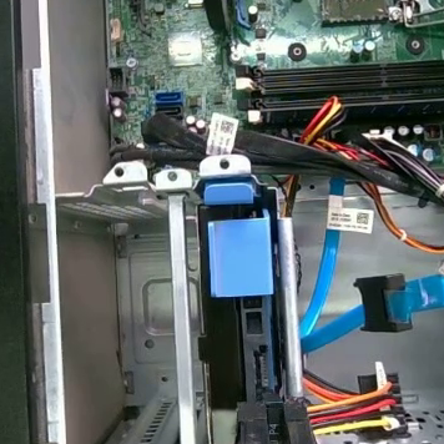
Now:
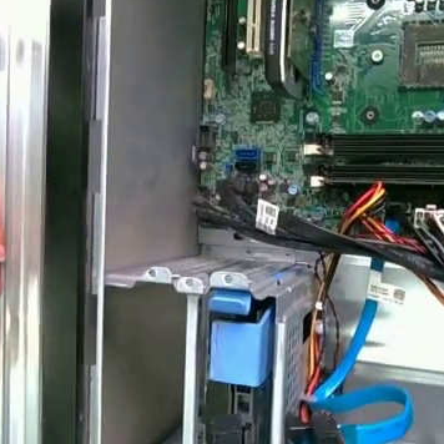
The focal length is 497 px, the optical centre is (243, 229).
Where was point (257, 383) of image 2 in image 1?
[271, 289]
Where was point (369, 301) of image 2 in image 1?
[331, 231]
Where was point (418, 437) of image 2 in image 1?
hidden
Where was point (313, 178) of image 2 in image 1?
[251, 113]
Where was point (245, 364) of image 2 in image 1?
[254, 268]
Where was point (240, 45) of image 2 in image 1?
out of view
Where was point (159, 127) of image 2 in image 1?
[71, 53]
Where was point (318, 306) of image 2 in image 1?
hidden
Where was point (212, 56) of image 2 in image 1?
out of view
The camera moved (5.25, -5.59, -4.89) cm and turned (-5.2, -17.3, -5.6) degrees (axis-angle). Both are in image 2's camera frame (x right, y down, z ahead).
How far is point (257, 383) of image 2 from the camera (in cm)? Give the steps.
Match in image 1: (271, 289)
Lens distortion: small
Corrected for the turn = (271, 289) rotated by (5.2, 17.3, 5.6) degrees = (424, 256)
Disparity in x = 424 - 257 = 167 px
Pixels from centre = 424 - 243 = 181 px
Depth = (focal length * move right - pixels from centre * move ahead) / disparity = (497 * 5.25 - 181 * (-4.89)) / 167 = (2609.25 - (-885.09)) / 167 = 3494.34 / 167 = 20.9 cm
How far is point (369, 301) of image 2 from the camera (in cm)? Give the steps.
Match in image 1: (331, 231)
Lens distortion: small
Corrected for the turn = (331, 231) rotated by (5.2, 17.3, 5.6) degrees = (502, 201)
Disparity in x = 502 - 369 = 133 px
Pixels from centre = 502 - 243 = 259 px
Depth = (focal length * move right - pixels from centre * move ahead) / disparity = (497 * 5.25 - 259 * (-4.89)) / 133 = (2609.25 - (-1266.51)) / 133 = 3875.76 / 133 = 29.1 cm
